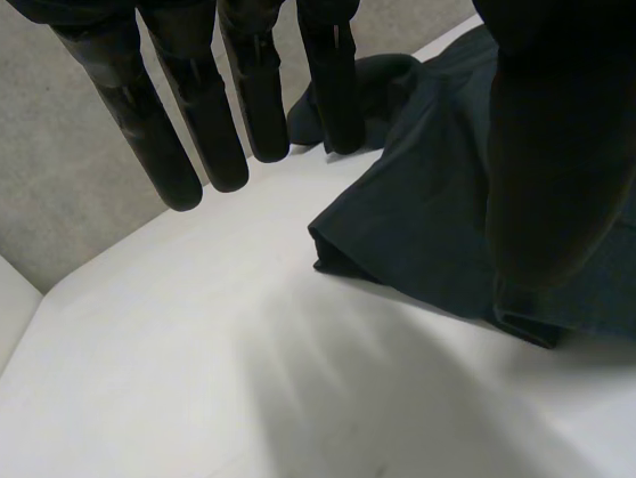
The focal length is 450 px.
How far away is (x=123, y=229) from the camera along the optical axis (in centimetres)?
68.4

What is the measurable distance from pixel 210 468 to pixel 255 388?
4.6cm

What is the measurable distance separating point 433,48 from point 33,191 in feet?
2.014

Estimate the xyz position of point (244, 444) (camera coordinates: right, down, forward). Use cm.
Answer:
(-3.5, 9.8, 21.0)

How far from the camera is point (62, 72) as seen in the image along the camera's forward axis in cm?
58.5

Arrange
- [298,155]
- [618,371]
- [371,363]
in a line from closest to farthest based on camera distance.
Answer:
[618,371] → [371,363] → [298,155]

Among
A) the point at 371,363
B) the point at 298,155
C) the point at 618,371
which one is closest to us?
the point at 618,371

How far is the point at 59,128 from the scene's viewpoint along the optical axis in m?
0.607

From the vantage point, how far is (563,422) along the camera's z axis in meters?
0.152

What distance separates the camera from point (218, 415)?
23.6 centimetres

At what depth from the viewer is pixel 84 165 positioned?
0.637m

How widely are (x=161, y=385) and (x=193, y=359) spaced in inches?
0.97

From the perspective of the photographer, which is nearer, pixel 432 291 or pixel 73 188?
pixel 432 291

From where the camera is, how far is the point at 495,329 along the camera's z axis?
0.201 meters

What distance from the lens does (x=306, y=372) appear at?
233mm

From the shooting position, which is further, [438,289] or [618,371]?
[438,289]

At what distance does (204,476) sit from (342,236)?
5.66 inches

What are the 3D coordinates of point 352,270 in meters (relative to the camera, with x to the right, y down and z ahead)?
(0.023, 0.021, 0.291)

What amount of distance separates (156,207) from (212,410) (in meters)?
0.506

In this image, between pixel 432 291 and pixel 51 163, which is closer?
pixel 432 291

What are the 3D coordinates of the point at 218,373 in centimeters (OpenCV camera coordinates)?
(-6.0, 8.1, 26.8)

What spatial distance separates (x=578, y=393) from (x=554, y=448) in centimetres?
2.5

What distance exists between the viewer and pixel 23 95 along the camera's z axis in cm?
57.9
